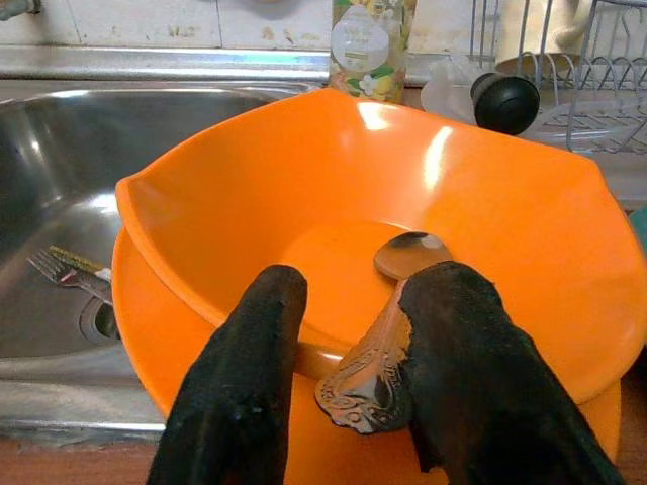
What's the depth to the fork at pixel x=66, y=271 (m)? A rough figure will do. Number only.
0.44
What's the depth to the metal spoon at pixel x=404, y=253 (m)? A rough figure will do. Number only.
0.20
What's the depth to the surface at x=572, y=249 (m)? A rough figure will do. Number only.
0.16
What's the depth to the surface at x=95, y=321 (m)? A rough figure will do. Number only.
0.39
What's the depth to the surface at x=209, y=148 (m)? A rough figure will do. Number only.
0.19
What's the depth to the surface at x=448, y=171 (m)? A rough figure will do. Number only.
0.22
